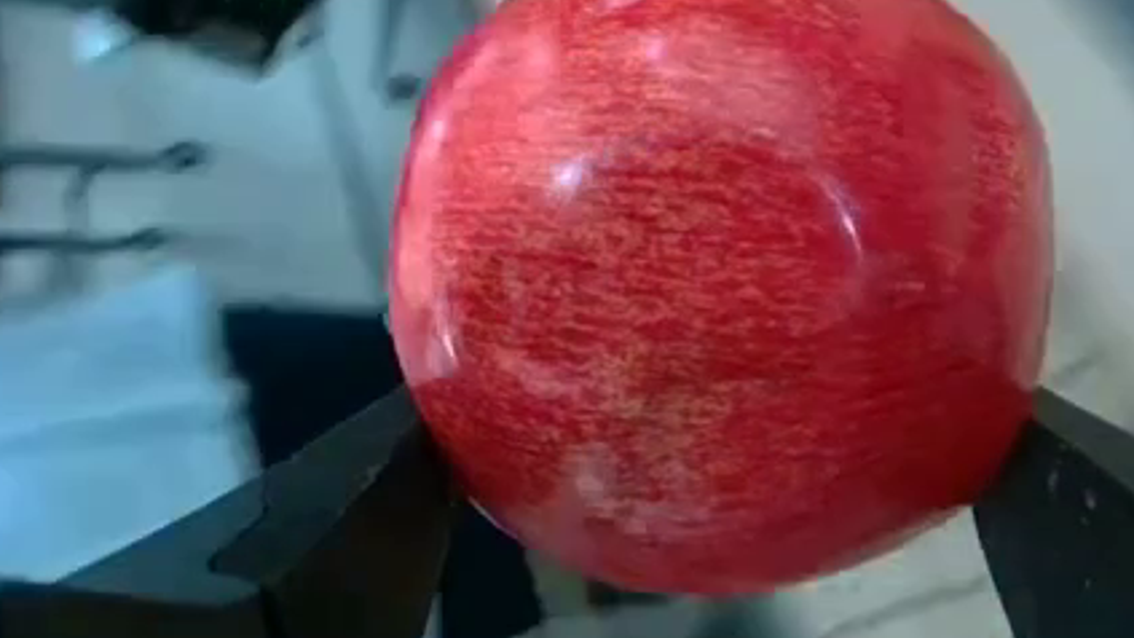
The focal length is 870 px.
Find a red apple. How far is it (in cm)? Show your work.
Location: (719, 264)
Edges: (392, 264), (1049, 264)
Size in the image = 1049 − 392 = 657 px
Real size ≈ 6.3 cm
Depth = focal length × real size / size in the image = 870 × 6.3 / 657 = 8.3 cm
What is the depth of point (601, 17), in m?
0.079
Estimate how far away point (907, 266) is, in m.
0.075
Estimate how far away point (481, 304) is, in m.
0.080
